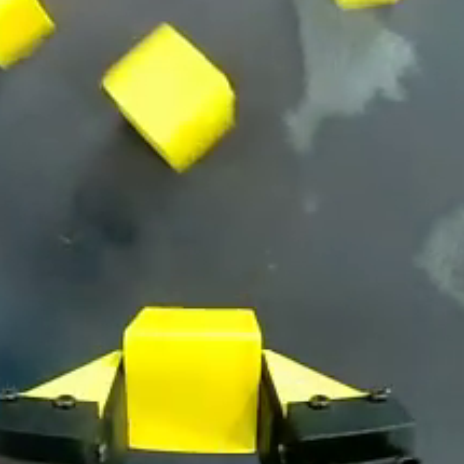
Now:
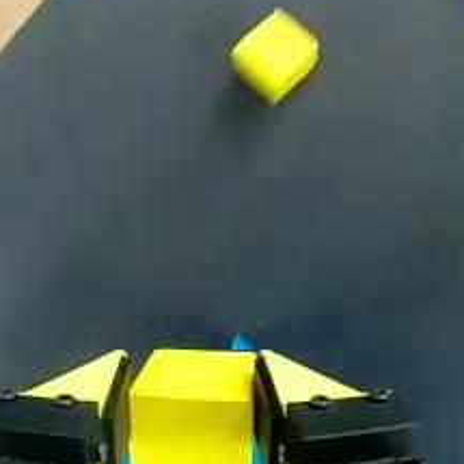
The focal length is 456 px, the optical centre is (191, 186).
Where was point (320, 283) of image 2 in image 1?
[5, 302]
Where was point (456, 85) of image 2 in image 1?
[251, 60]
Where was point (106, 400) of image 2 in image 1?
on the gripper
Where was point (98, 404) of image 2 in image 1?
on the gripper
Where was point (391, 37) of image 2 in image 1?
out of view
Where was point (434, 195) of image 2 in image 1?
[181, 210]
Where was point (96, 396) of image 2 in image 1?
on the gripper
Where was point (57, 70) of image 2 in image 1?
out of view
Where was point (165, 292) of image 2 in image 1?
out of view
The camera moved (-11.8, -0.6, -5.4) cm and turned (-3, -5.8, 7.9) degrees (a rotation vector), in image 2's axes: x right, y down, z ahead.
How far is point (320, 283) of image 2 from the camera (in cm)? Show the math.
Same point in image 1: (5, 302)
Lens distortion: too large to triangulate
Depth by eye: about 22.8 cm
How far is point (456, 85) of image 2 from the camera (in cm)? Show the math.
Same point in image 1: (251, 60)
Lens distortion: too large to triangulate
Depth by eye: about 22.4 cm
